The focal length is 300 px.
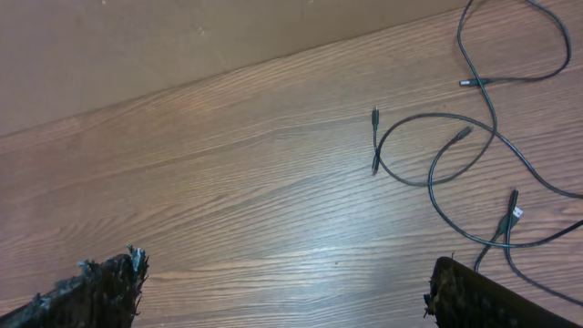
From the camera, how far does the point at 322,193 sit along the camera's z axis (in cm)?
50.4

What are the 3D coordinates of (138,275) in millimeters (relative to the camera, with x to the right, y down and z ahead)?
(-48, 36, 94)

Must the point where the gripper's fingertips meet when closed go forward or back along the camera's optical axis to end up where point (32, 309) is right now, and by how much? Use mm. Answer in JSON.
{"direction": "back", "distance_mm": 36}

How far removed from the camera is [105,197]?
0.603 metres

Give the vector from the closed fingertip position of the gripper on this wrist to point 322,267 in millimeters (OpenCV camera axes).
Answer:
(55, 133, 377)

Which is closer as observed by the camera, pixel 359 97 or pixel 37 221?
pixel 359 97

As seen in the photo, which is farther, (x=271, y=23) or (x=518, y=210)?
(x=271, y=23)

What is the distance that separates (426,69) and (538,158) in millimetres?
222

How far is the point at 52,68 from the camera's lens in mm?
538

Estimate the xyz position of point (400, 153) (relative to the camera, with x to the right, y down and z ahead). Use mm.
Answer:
(186, -15, 492)

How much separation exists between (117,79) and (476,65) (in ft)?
2.214

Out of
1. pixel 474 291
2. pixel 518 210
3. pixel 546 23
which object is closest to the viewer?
pixel 474 291

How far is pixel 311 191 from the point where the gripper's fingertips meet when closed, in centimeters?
41.6

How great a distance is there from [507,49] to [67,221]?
0.897 meters

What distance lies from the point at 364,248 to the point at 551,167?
302 mm

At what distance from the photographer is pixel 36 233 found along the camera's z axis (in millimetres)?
618

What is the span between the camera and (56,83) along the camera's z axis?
0.576m

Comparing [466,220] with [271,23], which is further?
[271,23]

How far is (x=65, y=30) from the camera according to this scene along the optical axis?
46.5cm

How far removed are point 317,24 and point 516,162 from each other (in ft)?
1.296

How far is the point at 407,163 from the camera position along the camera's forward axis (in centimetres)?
48.5

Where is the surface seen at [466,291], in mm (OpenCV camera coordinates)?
(47, 34, 77)

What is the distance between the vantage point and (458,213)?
448 mm

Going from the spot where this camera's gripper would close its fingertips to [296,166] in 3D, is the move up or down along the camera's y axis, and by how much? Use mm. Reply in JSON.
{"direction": "up", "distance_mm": 28}

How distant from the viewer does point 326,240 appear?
48.2 cm

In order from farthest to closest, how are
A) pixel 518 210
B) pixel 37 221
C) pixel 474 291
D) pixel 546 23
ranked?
pixel 37 221, pixel 546 23, pixel 518 210, pixel 474 291

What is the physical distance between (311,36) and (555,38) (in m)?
0.404
